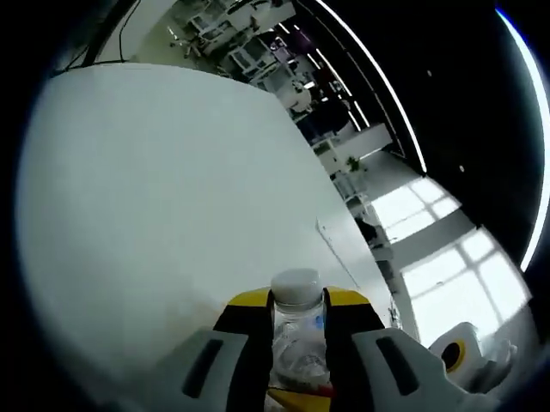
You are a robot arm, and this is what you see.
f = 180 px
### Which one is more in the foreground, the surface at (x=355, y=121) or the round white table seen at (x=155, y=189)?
the round white table seen at (x=155, y=189)

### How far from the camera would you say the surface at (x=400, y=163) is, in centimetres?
roughly 494.2 centimetres

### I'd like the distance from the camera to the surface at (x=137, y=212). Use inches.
roughly 4.0 inches

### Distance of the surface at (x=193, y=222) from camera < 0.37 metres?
yes

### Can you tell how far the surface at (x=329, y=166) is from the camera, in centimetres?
roughly 303.6 centimetres

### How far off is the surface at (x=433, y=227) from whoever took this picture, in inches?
roughly 103.1 inches

